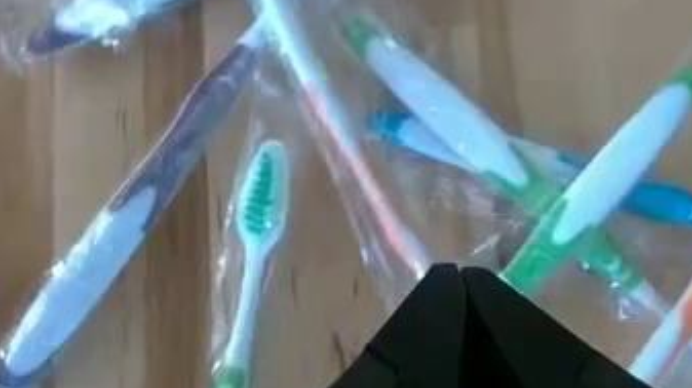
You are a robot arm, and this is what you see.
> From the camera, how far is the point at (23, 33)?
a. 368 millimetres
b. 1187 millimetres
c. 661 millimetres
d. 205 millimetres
d
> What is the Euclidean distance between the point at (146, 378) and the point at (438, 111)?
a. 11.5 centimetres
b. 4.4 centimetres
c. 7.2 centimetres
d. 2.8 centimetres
a
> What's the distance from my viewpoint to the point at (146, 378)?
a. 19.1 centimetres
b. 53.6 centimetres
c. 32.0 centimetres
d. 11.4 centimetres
a
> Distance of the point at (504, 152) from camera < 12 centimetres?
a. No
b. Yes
a
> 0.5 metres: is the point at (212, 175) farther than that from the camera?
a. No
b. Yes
a
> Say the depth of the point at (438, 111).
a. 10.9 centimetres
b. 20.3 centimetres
b
